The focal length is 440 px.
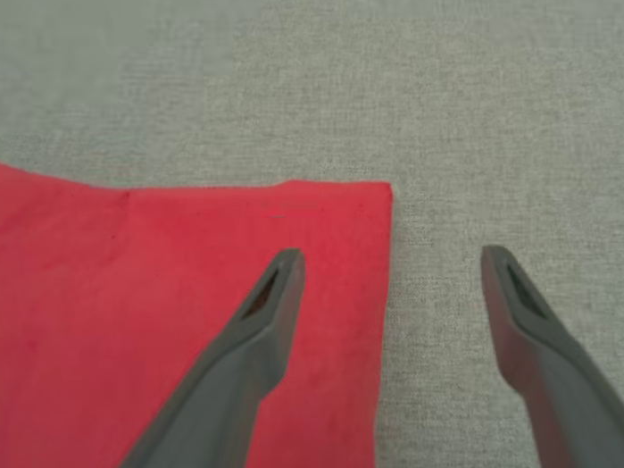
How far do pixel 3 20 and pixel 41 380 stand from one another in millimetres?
251

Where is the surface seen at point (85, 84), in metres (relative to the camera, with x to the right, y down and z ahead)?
(-0.122, -0.081, 0.253)

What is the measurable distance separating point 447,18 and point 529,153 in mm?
99

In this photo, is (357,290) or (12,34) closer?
(357,290)

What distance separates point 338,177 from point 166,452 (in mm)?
147

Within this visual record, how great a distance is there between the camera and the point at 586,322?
0.154 meters

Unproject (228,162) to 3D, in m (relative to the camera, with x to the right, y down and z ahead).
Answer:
(-0.038, -0.033, 0.211)

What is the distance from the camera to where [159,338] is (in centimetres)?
17.4

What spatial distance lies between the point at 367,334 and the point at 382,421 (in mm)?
30

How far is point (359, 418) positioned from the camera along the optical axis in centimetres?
15.3

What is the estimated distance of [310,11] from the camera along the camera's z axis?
0.254 m

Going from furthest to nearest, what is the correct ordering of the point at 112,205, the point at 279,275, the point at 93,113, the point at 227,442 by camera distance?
the point at 93,113
the point at 112,205
the point at 279,275
the point at 227,442

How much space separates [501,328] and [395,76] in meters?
0.166

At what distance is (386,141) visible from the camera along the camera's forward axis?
0.662 ft

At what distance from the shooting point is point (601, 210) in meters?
0.170

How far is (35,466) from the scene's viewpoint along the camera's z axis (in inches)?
6.29

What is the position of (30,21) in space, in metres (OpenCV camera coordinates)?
(-0.176, -0.133, 0.293)

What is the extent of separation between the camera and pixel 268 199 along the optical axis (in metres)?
0.190

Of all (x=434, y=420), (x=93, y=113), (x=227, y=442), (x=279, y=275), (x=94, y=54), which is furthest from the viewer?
(x=94, y=54)

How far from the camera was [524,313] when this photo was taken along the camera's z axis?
0.083 metres

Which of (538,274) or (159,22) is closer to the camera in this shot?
(538,274)

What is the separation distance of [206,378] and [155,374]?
10.4 centimetres

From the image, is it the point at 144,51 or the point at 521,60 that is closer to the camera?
the point at 521,60
